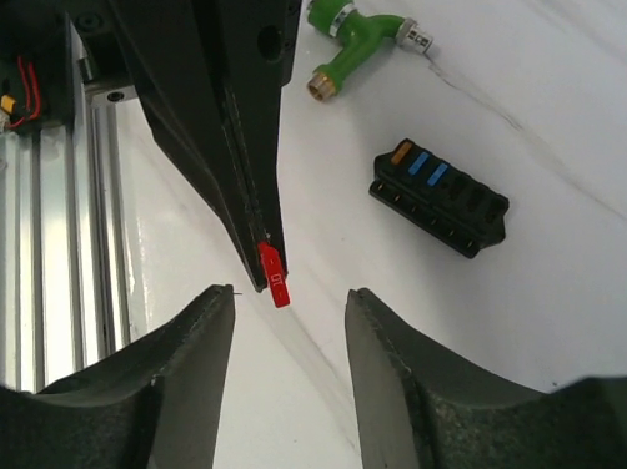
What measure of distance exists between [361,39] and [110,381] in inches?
15.47

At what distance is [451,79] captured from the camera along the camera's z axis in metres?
0.421

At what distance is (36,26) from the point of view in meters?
0.404

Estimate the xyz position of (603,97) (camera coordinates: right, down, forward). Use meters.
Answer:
(0.240, -0.113, 0.409)

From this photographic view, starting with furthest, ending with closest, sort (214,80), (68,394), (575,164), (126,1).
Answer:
(575,164) → (214,80) → (126,1) → (68,394)

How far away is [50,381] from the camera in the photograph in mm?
345

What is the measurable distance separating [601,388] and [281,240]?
0.442 ft

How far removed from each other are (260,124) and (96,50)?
0.068m

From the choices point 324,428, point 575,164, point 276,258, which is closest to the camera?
point 276,258

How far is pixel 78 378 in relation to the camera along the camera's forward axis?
7.6cm

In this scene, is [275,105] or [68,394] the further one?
[275,105]

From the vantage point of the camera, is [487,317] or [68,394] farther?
[487,317]

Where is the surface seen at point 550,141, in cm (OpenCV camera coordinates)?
(19.0, -7.5, 39.8)

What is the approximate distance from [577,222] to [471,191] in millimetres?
90

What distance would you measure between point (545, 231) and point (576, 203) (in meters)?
0.035

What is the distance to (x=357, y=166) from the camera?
396 mm

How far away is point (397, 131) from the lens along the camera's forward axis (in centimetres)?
40.6

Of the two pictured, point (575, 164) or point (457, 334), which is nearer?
point (457, 334)

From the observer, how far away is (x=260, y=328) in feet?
1.166

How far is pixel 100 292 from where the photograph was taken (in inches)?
14.48

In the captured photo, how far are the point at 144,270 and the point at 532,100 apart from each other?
0.344 m

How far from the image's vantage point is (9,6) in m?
0.379

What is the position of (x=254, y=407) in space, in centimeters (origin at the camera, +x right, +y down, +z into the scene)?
(-4.1, 12.0, 33.7)
